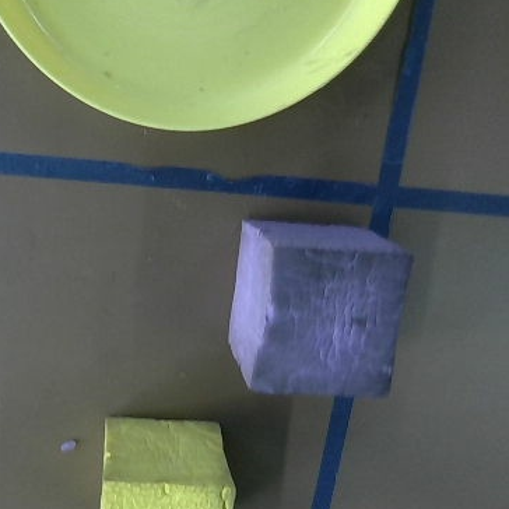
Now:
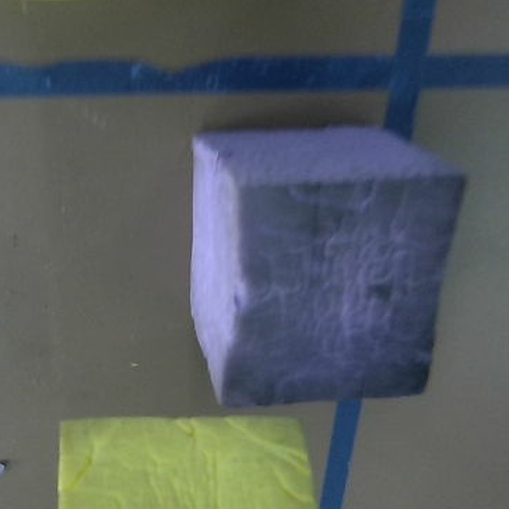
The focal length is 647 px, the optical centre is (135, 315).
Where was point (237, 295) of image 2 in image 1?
[267, 314]
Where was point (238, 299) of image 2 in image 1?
[268, 317]
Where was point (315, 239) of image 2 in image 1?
[319, 284]
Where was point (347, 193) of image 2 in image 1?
[340, 257]
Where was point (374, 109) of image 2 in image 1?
[362, 217]
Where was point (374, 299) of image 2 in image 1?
[354, 327]
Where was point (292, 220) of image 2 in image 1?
[306, 270]
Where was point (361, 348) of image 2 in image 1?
[343, 360]
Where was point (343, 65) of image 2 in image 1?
[343, 186]
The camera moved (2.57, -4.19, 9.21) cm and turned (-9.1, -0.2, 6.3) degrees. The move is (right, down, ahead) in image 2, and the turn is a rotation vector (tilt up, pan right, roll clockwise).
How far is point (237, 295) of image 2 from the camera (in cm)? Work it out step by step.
Match in image 1: (267, 314)
Lens distortion: small
With the camera's turn undone = (267, 314) rotated by (9.1, 0.2, -6.3) degrees = (265, 196)
Disparity in y = 196 - 295 = -99 px
Pixels from centre = 196 - 315 = -119 px
Depth = (focal length * move down - pixels from centre * move ahead) / disparity = (647 * (-4.19) - (-119) * 9.21) / (-99) = (-2710.93 - (-1095.99)) / (-99) = -1614.94 / (-99) = 16.3 cm
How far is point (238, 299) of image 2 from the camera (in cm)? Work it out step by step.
Match in image 1: (268, 317)
Lens distortion: small
With the camera's turn undone = (268, 317) rotated by (9.1, 0.2, -6.3) degrees = (266, 199)
Disparity in y = 199 - 299 = -100 px
Pixels from centre = 199 - 315 = -116 px
Depth = (focal length * move down - pixels from centre * move ahead) / disparity = (647 * (-4.19) - (-116) * 9.21) / (-100) = (-2710.93 - (-1068.36)) / (-100) = -1642.57 / (-100) = 16.4 cm
